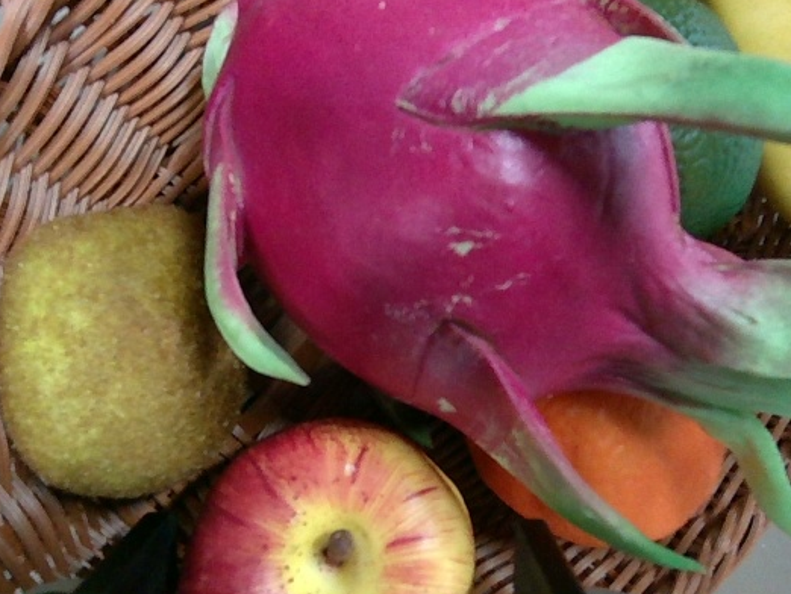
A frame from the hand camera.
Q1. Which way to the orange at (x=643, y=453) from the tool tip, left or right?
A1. Right.

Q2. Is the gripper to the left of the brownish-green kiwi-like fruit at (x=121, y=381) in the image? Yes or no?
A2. No.

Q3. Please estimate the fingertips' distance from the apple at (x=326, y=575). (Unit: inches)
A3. 1.5 inches.

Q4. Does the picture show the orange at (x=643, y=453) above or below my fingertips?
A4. Above.

